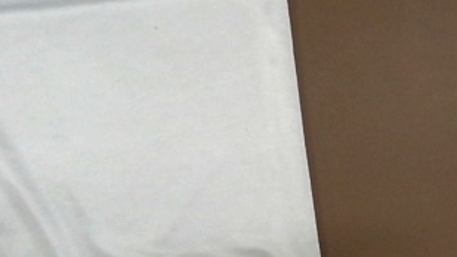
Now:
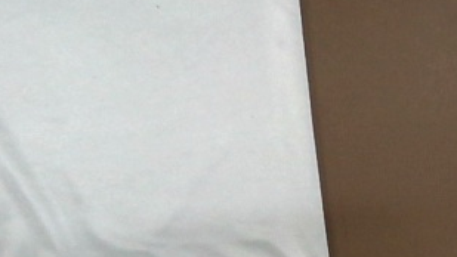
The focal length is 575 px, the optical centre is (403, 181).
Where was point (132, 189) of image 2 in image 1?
[132, 202]
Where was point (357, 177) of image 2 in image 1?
[347, 186]
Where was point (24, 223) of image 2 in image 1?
[28, 237]
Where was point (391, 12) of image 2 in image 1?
[376, 29]
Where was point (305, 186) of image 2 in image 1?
[298, 196]
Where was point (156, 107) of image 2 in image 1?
[154, 122]
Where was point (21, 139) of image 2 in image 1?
[26, 156]
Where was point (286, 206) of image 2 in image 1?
[280, 215]
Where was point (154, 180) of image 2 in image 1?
[153, 193]
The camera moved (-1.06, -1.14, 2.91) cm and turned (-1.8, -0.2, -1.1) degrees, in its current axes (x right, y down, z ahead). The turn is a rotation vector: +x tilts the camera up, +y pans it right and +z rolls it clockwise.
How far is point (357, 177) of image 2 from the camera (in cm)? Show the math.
Match in image 1: (347, 186)
Lens distortion: small
Corrected for the turn = (347, 186) rotated by (1.8, 0.2, 1.1) degrees = (349, 167)
Disparity in y = 167 - 177 = -10 px
Pixels from centre = 167 - 181 = -14 px
Depth = (focal length * move down - pixels from centre * move ahead) / disparity = (575 * (-1.14) - (-14) * 2.91) / (-10) = (-655.5 - (-40.74)) / (-10) = -614.76 / (-10) = 61.5 cm
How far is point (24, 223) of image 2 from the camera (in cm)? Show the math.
Match in image 1: (28, 237)
Lens distortion: too large to triangulate
Estimated depth: about 61.9 cm
